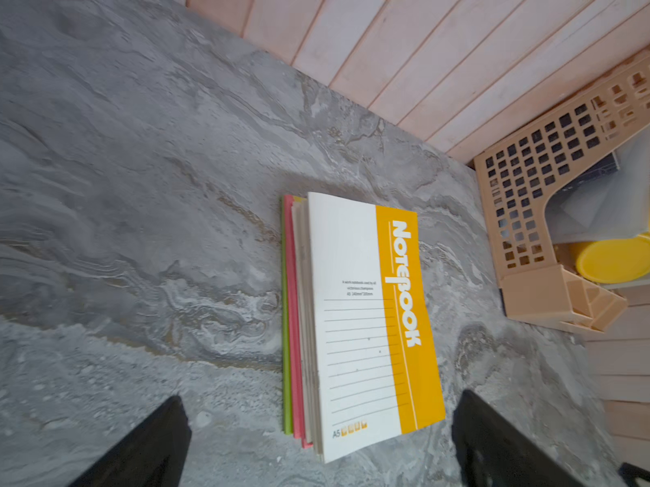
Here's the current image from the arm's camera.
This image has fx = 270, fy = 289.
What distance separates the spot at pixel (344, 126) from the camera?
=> The camera is 38.1 cm from the spot at pixel (344, 126).
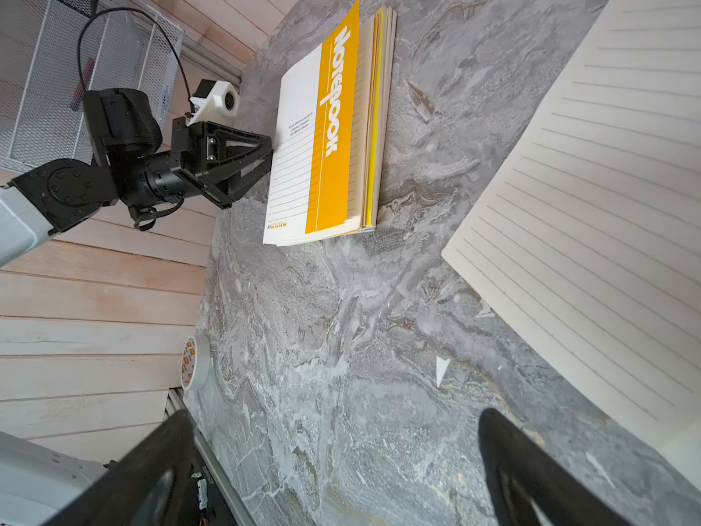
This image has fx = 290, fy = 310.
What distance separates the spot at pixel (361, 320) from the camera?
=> The camera is 27.0 cm from the spot at pixel (361, 320).
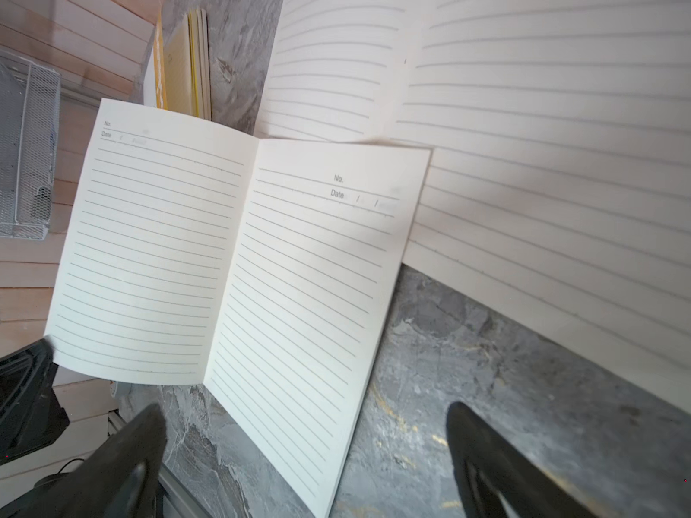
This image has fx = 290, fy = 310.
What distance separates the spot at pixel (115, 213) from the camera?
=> The camera is 20.0 cm from the spot at pixel (115, 213).
